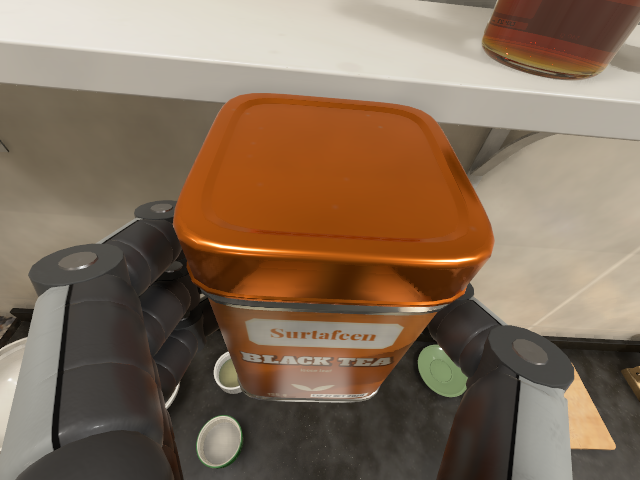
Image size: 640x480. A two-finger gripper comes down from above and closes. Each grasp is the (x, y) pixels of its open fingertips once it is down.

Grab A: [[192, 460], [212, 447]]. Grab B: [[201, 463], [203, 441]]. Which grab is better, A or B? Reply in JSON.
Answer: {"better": "A", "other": "finger_hits_object"}

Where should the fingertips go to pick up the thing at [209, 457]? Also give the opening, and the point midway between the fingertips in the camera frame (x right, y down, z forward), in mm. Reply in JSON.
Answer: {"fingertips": [[201, 469], [246, 446]], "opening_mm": 90, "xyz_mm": [-194, 444, 614]}

